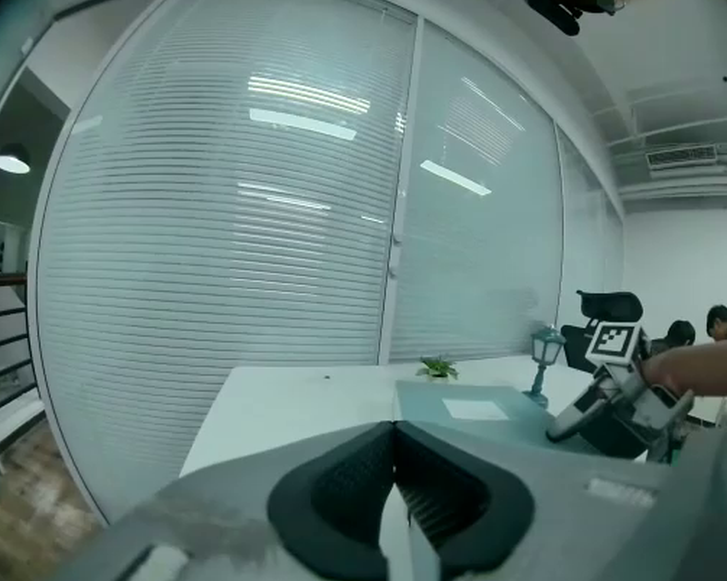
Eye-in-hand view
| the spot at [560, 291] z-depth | 96.5 centimetres |
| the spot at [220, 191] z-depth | 46.1 centimetres |
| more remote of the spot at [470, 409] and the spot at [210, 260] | the spot at [210, 260] |
